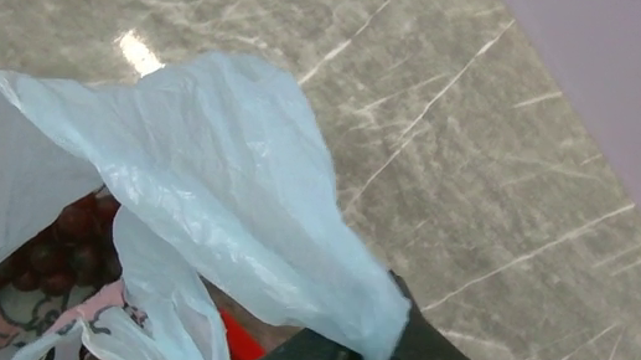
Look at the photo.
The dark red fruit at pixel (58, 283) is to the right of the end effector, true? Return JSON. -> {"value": false}
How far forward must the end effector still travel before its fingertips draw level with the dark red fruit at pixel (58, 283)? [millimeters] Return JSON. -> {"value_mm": 109}
